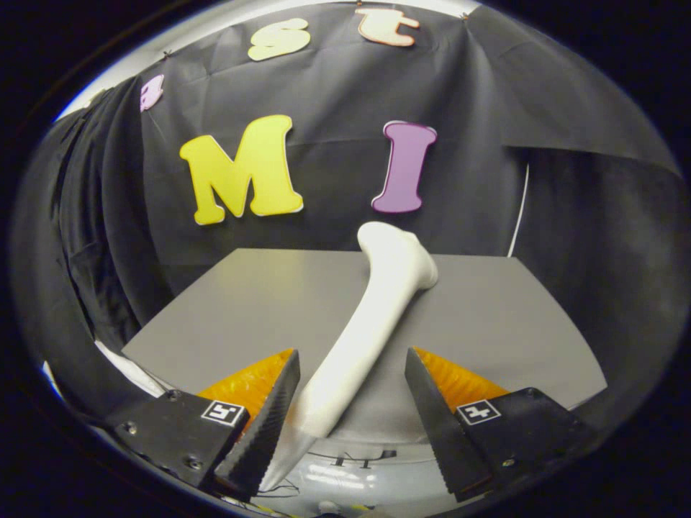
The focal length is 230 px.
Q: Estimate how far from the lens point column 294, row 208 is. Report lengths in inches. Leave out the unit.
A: 23.3
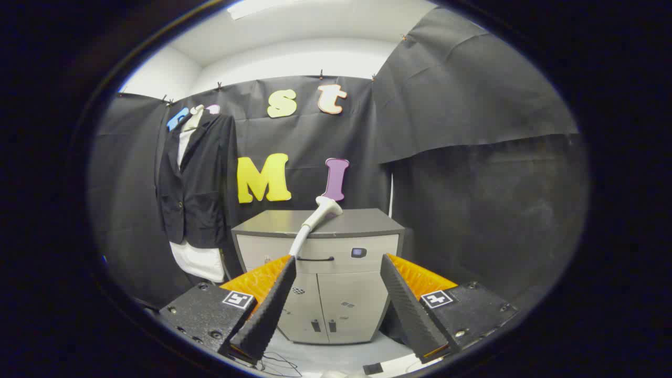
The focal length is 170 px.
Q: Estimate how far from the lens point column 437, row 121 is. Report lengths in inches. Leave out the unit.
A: 17.4
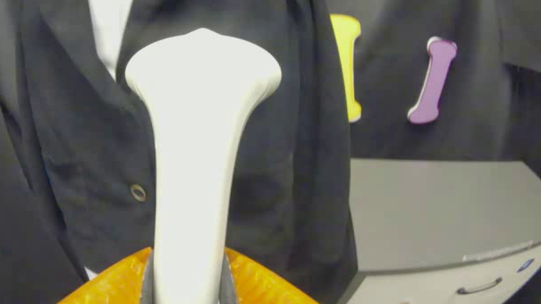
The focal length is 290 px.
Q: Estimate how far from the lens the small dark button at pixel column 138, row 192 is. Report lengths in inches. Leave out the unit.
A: 12.4
